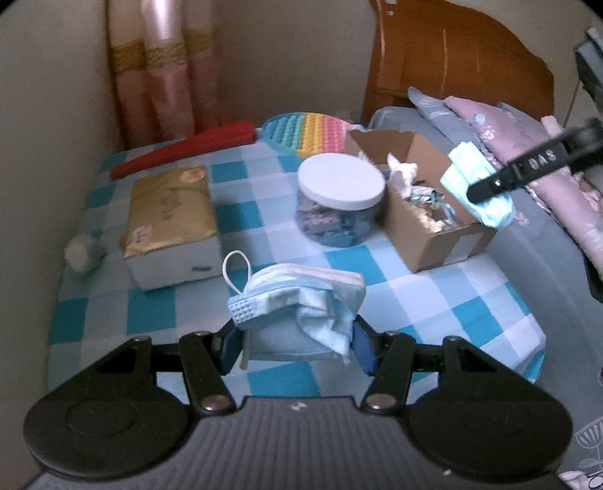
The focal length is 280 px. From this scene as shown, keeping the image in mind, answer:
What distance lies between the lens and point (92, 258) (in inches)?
9.96

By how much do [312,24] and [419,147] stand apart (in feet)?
2.94

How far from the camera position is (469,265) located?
0.31 meters

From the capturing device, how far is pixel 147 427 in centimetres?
4.4

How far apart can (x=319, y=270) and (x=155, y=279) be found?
18.5 cm

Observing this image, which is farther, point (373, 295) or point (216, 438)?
point (373, 295)

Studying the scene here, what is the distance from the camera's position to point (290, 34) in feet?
2.91

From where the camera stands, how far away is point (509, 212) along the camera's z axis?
18.5cm

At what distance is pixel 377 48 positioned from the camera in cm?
89.8

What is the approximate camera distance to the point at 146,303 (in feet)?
0.82

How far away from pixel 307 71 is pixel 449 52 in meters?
0.68

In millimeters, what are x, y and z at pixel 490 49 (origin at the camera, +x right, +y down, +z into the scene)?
(1020, -1078, 924)

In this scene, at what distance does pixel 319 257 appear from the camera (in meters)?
0.31

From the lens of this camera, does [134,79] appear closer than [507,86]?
Yes

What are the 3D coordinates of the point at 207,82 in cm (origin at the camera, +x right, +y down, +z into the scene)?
(-22.1, -40.8, 56.2)

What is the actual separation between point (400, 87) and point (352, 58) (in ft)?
0.82

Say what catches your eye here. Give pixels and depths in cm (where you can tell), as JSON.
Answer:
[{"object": "white-lidded jar", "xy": [340, 200], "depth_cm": 27.1}, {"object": "gold-topped tissue box", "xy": [169, 222], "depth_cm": 24.6}, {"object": "bench", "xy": [433, 302], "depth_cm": 27.5}, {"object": "bed", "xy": [547, 240]}, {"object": "bunched blue face mask", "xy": [297, 297], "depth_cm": 12.5}, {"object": "open cardboard box", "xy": [433, 240], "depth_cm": 25.9}]
